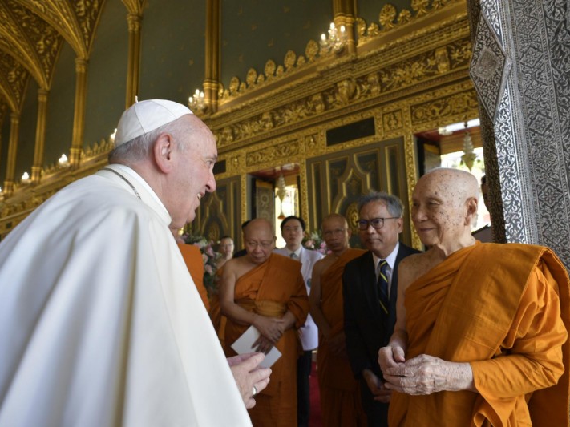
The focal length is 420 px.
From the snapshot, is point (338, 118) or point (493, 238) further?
point (338, 118)

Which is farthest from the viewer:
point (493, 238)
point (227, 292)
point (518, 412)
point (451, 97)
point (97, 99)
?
point (97, 99)

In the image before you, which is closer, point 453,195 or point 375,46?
point 453,195

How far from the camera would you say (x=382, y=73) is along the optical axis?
6.05 m

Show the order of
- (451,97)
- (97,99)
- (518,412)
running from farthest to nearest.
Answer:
1. (97,99)
2. (451,97)
3. (518,412)

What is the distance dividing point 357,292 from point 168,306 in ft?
6.26

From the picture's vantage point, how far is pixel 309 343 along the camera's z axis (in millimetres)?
4380

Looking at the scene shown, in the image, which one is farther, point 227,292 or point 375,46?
point 375,46

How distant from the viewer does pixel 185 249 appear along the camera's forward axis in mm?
3195

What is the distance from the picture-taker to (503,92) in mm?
2094

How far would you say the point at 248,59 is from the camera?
8.27m

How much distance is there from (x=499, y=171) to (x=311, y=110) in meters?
5.17

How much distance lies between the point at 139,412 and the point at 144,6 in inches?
495

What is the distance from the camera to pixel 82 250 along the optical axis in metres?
0.81

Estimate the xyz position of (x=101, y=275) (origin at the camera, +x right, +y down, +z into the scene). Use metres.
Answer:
(-0.34, 0.12, 0.79)

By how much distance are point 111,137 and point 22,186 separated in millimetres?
7408

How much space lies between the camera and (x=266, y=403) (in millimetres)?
3147

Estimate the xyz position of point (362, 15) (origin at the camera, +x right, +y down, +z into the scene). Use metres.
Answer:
(1.20, -3.04, 6.46)

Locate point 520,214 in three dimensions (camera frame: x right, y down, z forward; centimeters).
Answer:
(112, 0, 199)

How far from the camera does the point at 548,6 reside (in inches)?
81.6

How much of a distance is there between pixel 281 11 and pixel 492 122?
649cm

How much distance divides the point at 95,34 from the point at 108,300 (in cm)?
1527

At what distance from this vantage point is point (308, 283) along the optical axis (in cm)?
504
